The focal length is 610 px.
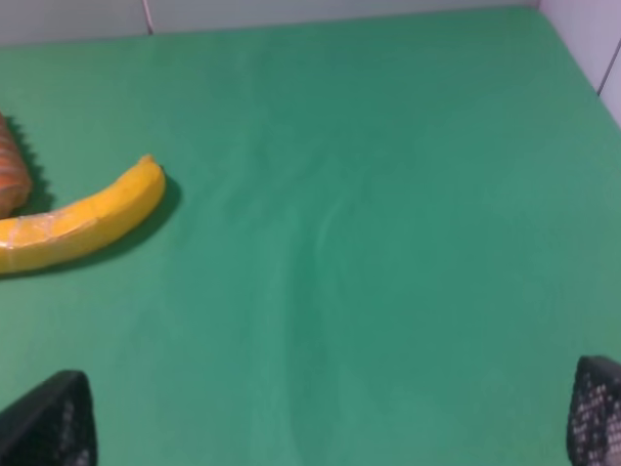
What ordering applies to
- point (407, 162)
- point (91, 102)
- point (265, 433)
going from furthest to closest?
point (91, 102) > point (407, 162) > point (265, 433)

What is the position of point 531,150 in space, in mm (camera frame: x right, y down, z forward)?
(193, -72, 544)

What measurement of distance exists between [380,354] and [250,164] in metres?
0.21

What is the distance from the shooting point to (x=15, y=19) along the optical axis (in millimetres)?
613

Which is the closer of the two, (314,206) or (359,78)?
(314,206)

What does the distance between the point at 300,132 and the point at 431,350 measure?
24.2 centimetres

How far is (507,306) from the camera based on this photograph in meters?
0.43

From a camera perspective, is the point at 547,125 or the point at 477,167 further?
the point at 547,125

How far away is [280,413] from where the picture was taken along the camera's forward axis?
0.37 metres

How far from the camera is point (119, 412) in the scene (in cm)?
37.4

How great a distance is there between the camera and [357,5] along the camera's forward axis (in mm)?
675

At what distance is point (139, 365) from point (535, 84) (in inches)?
18.00

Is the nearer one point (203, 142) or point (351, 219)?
point (351, 219)

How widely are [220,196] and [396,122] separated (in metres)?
0.18

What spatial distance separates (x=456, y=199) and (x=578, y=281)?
0.363 feet

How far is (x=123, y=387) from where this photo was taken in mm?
384

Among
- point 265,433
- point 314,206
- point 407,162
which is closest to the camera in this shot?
point 265,433

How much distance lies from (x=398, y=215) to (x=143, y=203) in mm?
196

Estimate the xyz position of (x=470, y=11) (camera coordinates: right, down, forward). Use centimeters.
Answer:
(18.0, -24.9, 70.6)

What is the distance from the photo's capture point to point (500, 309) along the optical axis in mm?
428

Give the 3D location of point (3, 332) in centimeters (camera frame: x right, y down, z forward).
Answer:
(-20.3, 6.6, 41.0)

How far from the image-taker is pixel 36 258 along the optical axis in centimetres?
43.0

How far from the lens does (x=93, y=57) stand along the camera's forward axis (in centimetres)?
62.3
